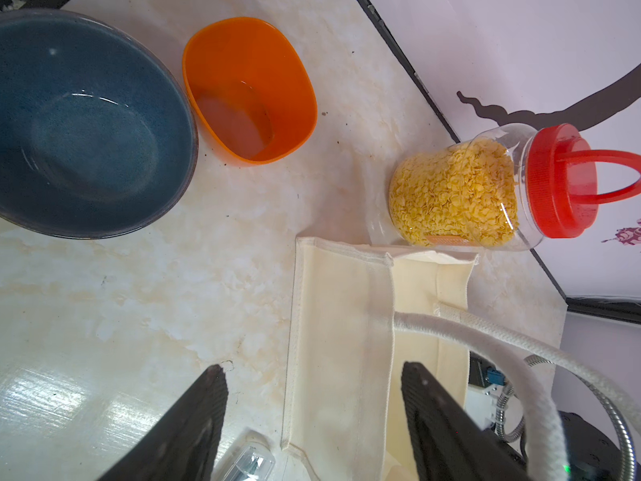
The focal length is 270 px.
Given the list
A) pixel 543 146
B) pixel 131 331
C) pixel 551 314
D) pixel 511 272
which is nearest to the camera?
pixel 131 331

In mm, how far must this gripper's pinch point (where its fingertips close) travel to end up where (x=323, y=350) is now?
183

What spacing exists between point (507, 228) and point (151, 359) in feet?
1.28

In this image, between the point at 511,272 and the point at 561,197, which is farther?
the point at 511,272

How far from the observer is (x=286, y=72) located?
26.1 cm

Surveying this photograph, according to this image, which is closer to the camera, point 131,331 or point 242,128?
point 131,331

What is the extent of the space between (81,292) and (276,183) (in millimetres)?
206

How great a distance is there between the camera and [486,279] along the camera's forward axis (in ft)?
1.82

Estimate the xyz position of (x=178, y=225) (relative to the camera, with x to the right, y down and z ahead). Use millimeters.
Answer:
(-140, -14, 258)

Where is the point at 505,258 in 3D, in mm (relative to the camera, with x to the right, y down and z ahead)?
(396, 35, 597)

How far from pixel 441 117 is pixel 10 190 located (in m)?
0.57

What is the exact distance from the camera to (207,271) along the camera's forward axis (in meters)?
0.27

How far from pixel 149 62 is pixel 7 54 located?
0.08 m

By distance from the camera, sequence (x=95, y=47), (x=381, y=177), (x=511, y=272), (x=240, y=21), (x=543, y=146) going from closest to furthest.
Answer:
1. (x=95, y=47)
2. (x=240, y=21)
3. (x=543, y=146)
4. (x=381, y=177)
5. (x=511, y=272)

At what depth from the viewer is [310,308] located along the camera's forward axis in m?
0.31

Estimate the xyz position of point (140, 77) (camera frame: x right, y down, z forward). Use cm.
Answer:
(-14.3, -12.1, 20.3)

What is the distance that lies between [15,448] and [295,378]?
0.780 feet

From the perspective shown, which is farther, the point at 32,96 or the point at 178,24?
the point at 178,24

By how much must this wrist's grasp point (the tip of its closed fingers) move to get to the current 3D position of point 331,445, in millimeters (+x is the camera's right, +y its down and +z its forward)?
(13, 124, 149)

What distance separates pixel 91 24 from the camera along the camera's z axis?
17.4cm

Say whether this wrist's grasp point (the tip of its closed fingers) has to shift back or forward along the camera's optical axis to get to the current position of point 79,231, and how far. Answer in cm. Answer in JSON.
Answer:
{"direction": "forward", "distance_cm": 7.5}

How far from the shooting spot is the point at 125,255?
9.28 inches

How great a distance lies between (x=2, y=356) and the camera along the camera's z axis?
0.20 m

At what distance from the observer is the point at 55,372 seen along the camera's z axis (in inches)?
8.35

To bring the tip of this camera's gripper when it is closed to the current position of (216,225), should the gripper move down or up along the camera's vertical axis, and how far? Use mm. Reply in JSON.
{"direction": "up", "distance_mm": 63}

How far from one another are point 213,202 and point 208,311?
0.11 metres

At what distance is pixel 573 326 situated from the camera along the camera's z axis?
815 millimetres
